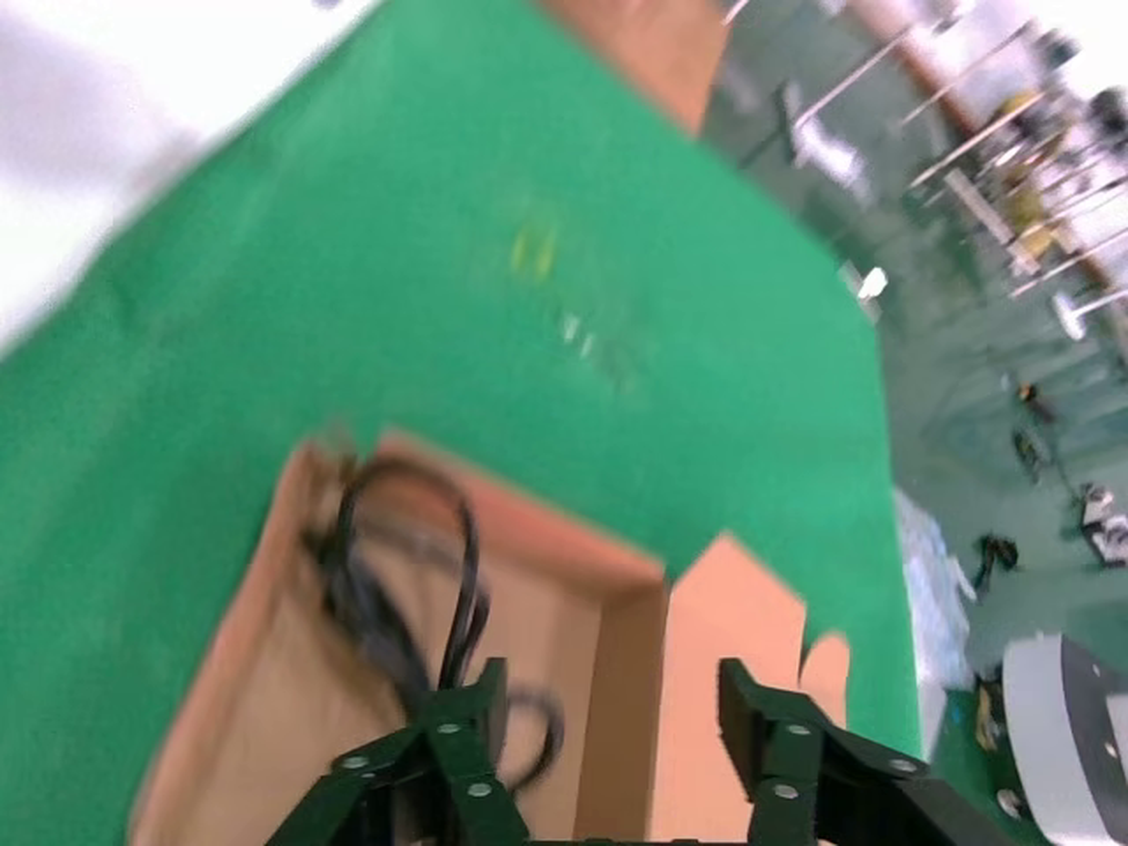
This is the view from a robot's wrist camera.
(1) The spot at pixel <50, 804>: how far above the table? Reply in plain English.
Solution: It's 0 millimeters up.
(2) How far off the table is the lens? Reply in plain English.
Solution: The camera is at 329 millimeters.
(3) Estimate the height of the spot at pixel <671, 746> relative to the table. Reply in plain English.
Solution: Its height is 47 millimeters.
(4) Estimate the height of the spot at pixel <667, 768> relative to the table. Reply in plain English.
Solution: It's 48 millimeters up.
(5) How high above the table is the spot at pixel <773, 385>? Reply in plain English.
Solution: It's 0 millimeters up.
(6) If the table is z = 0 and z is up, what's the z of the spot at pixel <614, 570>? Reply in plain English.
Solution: It's 38 millimeters up.
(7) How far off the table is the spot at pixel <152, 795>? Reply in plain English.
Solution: Its height is 42 millimeters.
